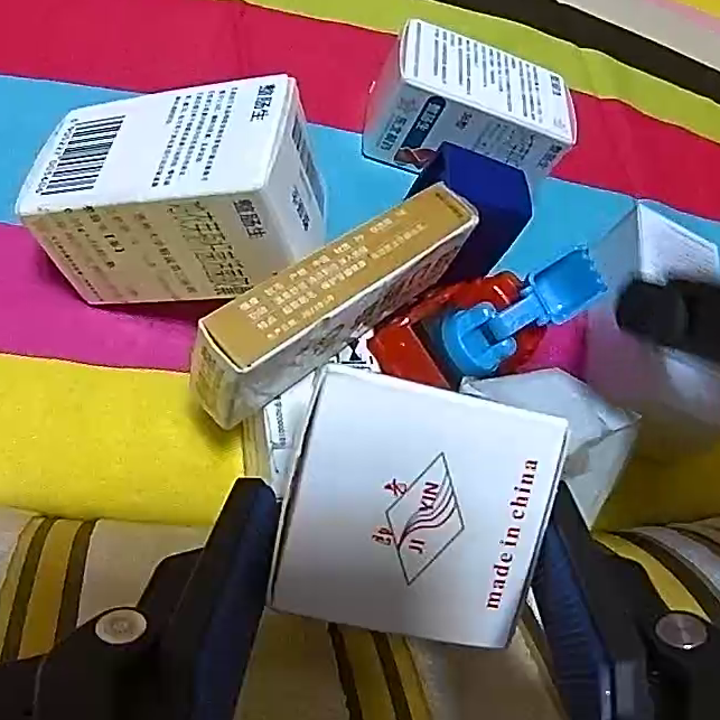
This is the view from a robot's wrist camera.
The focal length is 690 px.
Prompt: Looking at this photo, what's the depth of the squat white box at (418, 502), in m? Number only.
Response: 0.101

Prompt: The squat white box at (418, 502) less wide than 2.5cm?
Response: No

